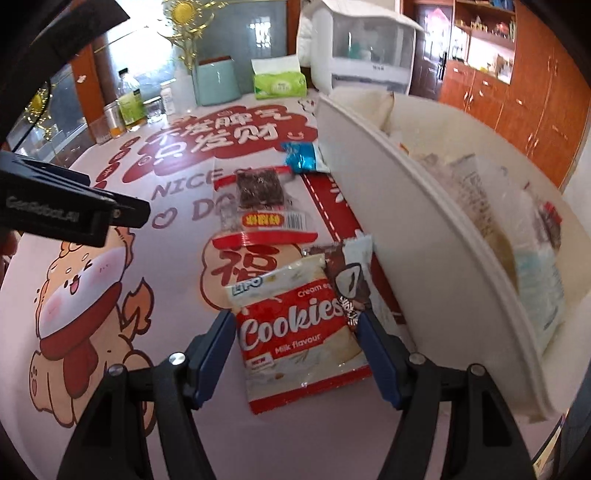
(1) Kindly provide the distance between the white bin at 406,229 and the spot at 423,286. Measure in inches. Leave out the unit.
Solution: 1.3
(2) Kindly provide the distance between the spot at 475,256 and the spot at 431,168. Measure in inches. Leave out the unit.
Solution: 4.4
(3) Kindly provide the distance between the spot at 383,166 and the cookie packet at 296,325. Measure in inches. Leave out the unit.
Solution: 4.0
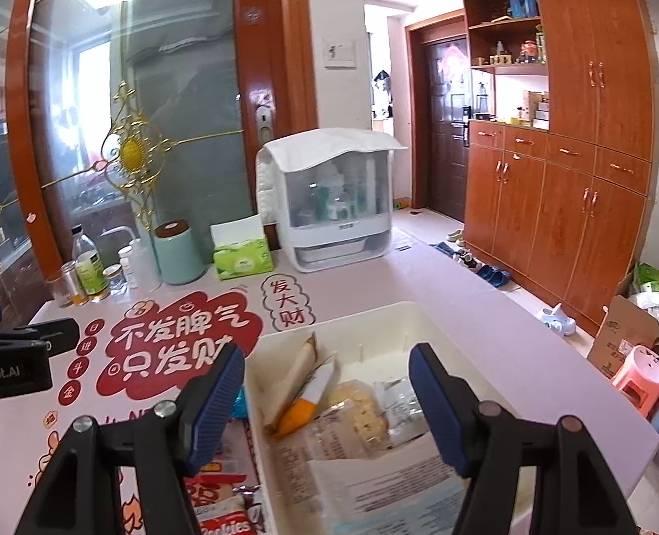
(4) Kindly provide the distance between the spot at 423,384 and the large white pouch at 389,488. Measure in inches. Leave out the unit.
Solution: 6.7
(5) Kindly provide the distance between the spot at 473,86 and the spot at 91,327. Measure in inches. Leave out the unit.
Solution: 121.7
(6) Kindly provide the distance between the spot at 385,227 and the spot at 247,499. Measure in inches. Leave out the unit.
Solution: 23.6
